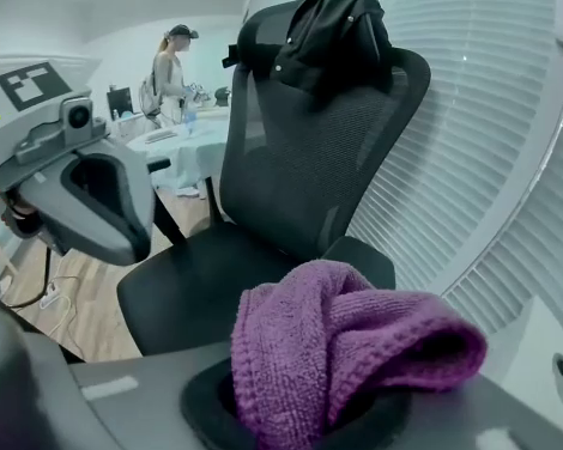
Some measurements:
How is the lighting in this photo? The scene is brightly lit, with the far walls looking pale and washed out.
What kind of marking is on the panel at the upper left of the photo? A black and white square marker
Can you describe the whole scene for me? A purple cloth is bunched up close to the camera, with gray gripper parts around the edges and a black mesh-backed office chair behind it. Window blinds run along the right side. In the background, someone wearing a cap and a backpack stands near a covered table in a bright room with a light wood floor.
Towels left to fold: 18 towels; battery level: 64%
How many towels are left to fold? There are 18 towels left to fold.
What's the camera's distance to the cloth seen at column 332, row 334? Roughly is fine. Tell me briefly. Approximately 63 mm.
